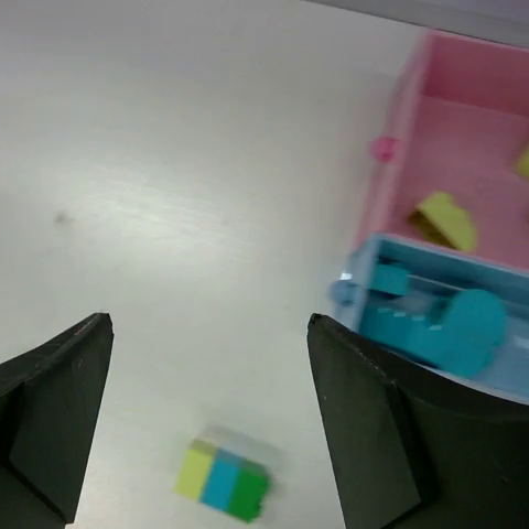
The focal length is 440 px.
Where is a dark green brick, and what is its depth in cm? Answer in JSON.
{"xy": [251, 487], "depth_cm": 29.2}
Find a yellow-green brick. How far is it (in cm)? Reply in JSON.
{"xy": [201, 454], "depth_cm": 29.9}
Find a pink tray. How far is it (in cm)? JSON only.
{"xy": [472, 101], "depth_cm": 34.5}
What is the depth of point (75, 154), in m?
0.381
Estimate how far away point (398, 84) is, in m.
0.358
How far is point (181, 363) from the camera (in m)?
0.341
